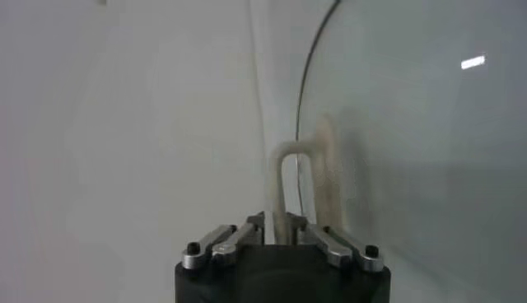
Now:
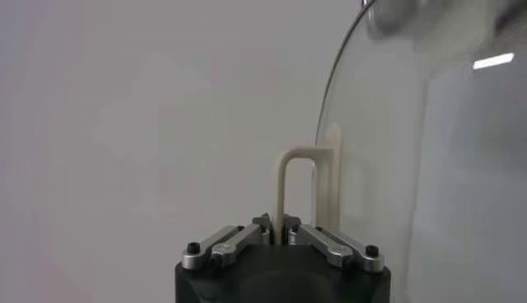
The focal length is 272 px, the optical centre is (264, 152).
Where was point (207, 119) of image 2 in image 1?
[17, 117]
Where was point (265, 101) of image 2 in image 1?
[83, 86]
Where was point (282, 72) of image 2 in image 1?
[95, 51]
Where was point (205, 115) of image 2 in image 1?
[13, 113]
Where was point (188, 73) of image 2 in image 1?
out of view
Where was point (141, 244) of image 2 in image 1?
out of view
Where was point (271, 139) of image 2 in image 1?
[100, 126]
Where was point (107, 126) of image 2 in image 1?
out of view
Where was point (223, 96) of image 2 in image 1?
[31, 88]
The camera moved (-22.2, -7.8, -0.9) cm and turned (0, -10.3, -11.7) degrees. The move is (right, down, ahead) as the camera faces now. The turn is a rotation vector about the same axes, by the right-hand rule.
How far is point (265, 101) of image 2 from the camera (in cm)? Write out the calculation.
In image 1: (83, 86)
Lens distortion: small
With the camera's turn undone = (83, 86) rotated by (0, 10.3, 11.7) degrees = (161, 64)
Shift in x = 161 - 265 = -104 px
Pixels from centre = 161 - 264 = -103 px
Depth = (focal length * move right - pixels from centre * move ahead) / shift = (272 * (-22.2) - (-103) * (-0.9)) / (-104) = (-6038.4 - 92.7) / (-104) = -6131.1 / (-104) = 59.0 cm
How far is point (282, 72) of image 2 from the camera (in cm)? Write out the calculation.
In image 1: (95, 51)
Lens distortion: small
With the camera's turn undone = (95, 51) rotated by (0, 10.3, 11.7) degrees = (177, 34)
Shift in x = 177 - 282 = -105 px
Pixels from centre = 177 - 264 = -87 px
Depth = (focal length * move right - pixels from centre * move ahead) / shift = (272 * (-22.2) - (-87) * (-0.9)) / (-105) = (-6038.4 - 78.3) / (-105) = -6116.7 / (-105) = 58.3 cm
